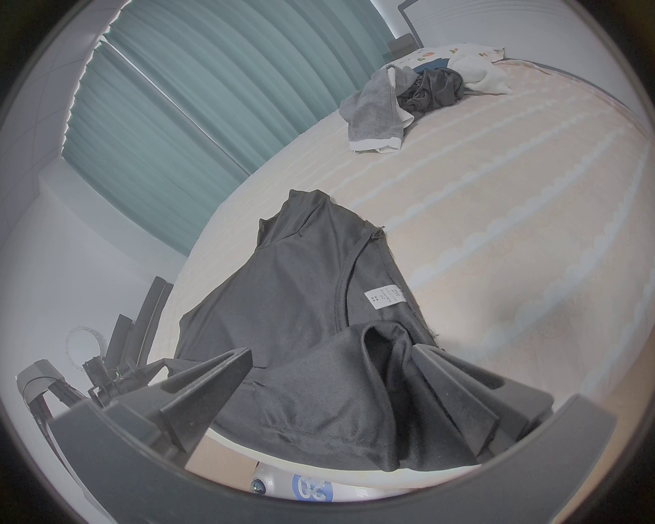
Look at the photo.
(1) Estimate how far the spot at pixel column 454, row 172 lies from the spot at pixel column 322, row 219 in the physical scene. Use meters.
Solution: 0.199 m
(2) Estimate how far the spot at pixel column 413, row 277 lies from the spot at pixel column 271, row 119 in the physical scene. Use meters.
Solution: 1.627 m
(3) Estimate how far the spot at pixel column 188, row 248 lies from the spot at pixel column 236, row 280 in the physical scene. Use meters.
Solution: 2.504 m
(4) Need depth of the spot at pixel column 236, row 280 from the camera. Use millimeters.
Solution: 345 mm
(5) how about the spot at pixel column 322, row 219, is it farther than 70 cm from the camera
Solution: No
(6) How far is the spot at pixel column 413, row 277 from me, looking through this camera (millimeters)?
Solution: 152 mm
